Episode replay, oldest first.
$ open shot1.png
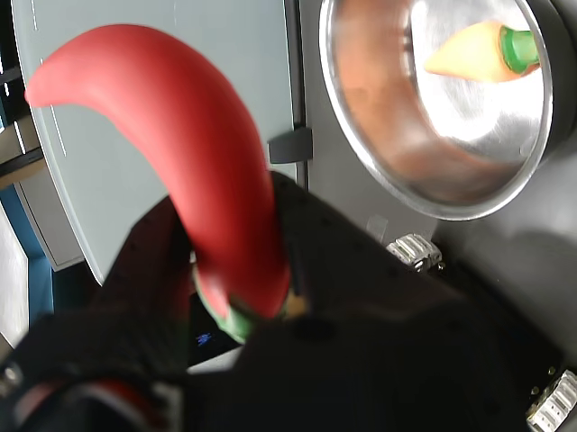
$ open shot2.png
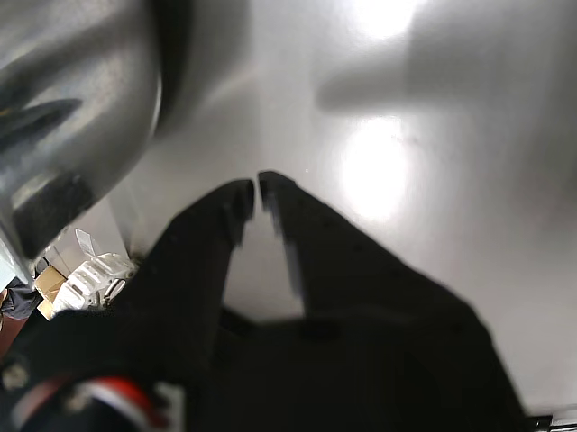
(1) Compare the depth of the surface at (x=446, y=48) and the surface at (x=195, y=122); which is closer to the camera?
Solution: The surface at (x=446, y=48).
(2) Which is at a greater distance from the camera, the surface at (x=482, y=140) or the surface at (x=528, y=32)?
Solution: The surface at (x=482, y=140).
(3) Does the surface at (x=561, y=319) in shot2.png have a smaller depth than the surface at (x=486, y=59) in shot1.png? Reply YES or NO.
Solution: YES.
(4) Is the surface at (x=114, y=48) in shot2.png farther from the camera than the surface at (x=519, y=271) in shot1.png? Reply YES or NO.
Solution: NO.
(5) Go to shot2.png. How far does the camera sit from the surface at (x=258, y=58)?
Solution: Around 13.0 cm.
